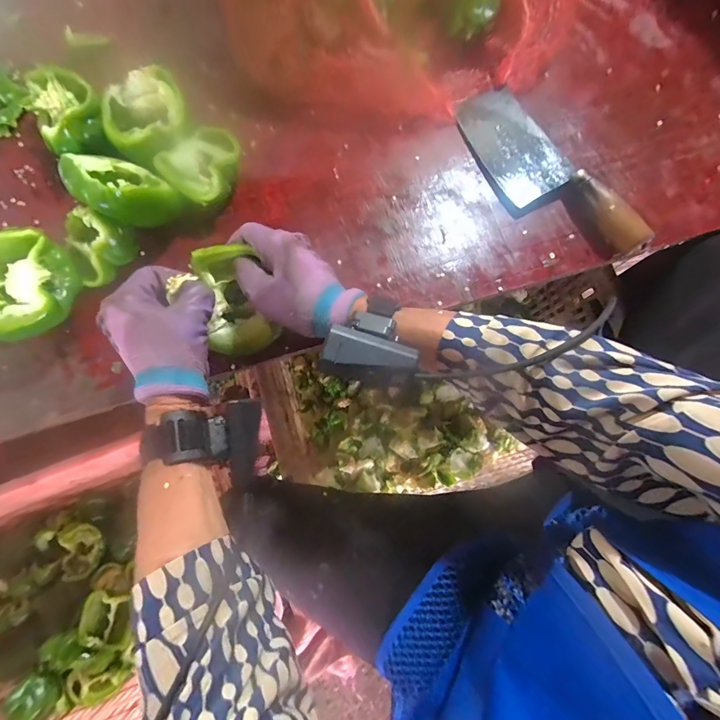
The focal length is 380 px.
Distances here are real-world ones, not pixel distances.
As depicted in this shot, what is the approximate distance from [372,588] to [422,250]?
1.126 ft

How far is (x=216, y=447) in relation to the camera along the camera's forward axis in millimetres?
287

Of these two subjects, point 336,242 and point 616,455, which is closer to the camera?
point 616,455

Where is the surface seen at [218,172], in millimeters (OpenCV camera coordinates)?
(-146, -192, 389)

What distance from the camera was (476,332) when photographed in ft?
0.908

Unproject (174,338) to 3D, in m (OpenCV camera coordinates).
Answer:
(-0.141, -0.017, 0.288)

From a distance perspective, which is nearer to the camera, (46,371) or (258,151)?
(46,371)

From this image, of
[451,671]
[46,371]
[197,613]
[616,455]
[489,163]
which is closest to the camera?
[197,613]

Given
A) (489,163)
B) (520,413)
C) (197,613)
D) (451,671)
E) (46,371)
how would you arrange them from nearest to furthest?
(197,613) → (520,413) → (451,671) → (46,371) → (489,163)

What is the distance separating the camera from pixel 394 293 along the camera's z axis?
379 mm

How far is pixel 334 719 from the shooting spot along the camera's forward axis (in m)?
0.653

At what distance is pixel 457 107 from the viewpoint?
1.393 ft

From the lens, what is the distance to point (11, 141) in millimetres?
449

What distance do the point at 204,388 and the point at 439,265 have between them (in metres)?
0.251

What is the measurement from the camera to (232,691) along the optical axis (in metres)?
0.200

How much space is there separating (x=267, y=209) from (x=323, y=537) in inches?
13.86

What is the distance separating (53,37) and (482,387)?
702 mm

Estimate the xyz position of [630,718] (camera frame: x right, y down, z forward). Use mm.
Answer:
(115, 152, 160)

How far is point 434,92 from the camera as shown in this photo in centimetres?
43.1

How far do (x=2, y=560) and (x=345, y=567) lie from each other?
24.35 inches

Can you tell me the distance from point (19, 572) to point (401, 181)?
79.7cm

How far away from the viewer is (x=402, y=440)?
0.593 m
